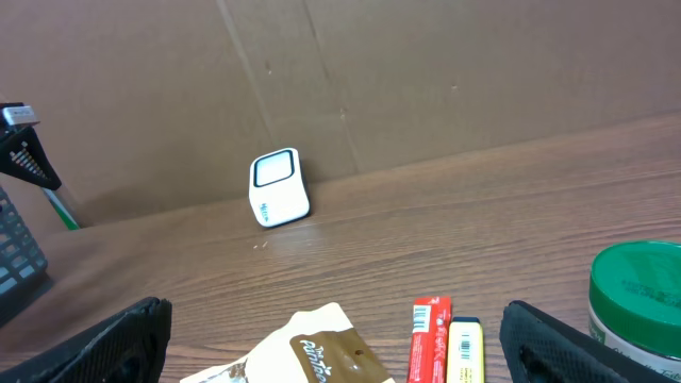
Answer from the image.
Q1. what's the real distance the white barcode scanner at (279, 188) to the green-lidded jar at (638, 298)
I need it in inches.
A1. roughly 17.4 in

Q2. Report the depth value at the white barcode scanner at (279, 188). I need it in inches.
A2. About 21.2 in.

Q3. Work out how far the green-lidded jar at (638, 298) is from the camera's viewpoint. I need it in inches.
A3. The green-lidded jar at (638, 298) sits about 6.9 in away.

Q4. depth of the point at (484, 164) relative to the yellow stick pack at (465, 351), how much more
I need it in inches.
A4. The gap is 10.7 in.

